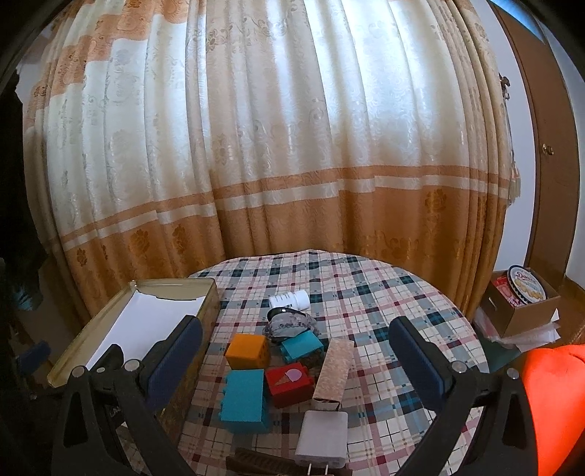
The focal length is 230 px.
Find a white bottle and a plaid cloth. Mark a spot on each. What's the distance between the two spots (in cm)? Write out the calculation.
White bottle: at (288, 300), depth ≈ 32.0 cm
Plaid cloth: at (384, 304), depth ≈ 32.1 cm
Gap across the image ≈ 14.7 cm
Depth gap = 32.1 − 32.0 = 0.1 cm
Total distance = √(gap across the image² + depth gap²) = √(14.7² + 0.1²) = 14.7 cm
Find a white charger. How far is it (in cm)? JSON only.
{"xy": [322, 441], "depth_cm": 13.1}
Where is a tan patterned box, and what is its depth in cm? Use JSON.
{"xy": [335, 368], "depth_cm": 18.9}
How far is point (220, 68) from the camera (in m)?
0.413
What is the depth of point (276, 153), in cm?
49.4
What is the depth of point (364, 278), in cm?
39.0
